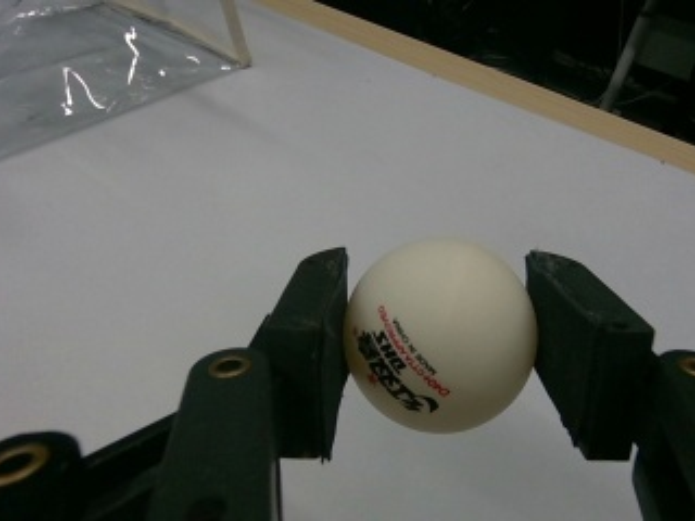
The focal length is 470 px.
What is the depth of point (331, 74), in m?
0.400
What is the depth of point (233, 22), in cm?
37.6
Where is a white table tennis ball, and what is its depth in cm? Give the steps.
Location: (439, 315)
Opposite edges: (440, 239), (440, 430)
Span in pixels = 430 - 239 = 191 px
Real span ≈ 3.6 cm
Distance = focal length · real span / span in pixels = 470 · 3.6 / 191 = 8.9 cm
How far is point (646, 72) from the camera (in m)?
1.488
